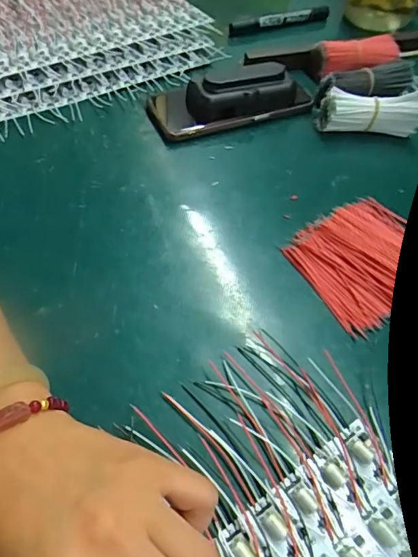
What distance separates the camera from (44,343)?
29.6 centimetres

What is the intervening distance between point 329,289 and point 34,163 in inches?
11.28

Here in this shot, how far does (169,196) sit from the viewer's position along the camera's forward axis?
39.3 cm

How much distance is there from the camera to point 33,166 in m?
0.41

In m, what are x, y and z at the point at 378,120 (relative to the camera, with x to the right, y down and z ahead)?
(0.159, -0.148, 0.442)

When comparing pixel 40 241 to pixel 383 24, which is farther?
pixel 383 24

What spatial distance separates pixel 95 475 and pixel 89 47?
0.47 meters

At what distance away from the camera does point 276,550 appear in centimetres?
23.0

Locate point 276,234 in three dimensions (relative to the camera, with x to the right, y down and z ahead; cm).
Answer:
(5.5, -3.6, 37.2)

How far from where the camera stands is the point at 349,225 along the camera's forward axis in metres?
0.36

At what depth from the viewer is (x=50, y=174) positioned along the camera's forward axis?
40.1 cm

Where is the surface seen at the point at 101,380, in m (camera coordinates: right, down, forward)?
(-0.070, 0.066, 0.282)

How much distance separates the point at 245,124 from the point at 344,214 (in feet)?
0.51

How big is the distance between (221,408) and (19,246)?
0.20 metres

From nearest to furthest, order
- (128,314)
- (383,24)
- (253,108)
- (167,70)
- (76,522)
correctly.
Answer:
1. (76,522)
2. (128,314)
3. (253,108)
4. (167,70)
5. (383,24)

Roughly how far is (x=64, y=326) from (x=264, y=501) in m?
0.17

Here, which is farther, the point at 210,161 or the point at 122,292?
the point at 210,161

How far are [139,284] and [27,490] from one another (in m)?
0.18

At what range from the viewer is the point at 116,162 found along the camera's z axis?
0.42m

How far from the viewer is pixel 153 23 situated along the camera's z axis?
1.721 feet

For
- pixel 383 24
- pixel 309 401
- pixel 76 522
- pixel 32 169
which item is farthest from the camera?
pixel 383 24

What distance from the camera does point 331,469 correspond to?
251mm

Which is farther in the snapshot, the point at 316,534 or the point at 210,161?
the point at 210,161
